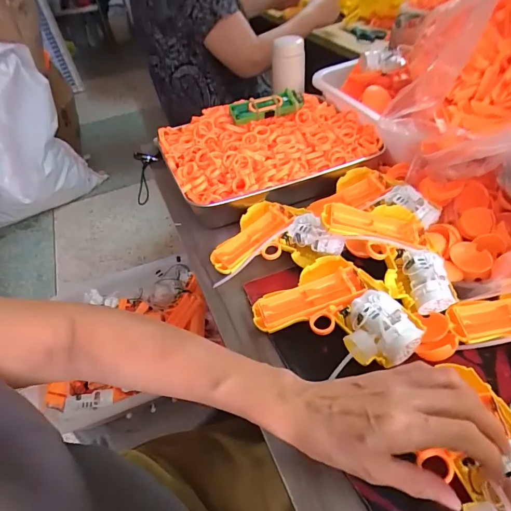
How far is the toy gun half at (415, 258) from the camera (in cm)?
40.3
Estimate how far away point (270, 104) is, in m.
0.555
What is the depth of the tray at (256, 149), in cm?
56.5
